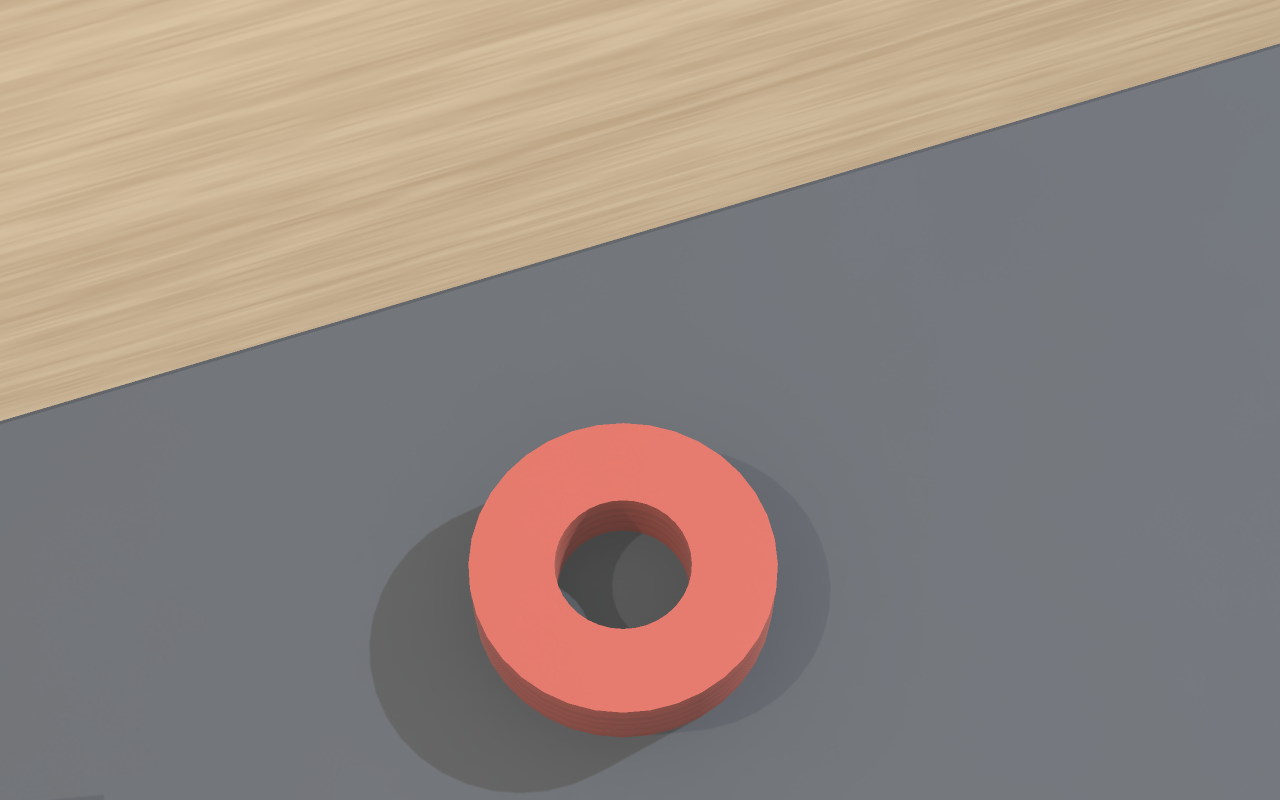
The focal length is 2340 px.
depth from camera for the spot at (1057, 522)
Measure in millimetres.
570 mm
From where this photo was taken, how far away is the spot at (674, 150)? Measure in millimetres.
1163 mm
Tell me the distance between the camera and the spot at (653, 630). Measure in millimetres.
538 mm
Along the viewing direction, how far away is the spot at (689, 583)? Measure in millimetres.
543 mm
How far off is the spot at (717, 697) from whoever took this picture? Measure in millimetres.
544 mm
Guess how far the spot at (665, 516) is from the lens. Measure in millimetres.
551 mm
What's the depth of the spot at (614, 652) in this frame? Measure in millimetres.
535 mm
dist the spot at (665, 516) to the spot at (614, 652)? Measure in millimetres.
36 mm
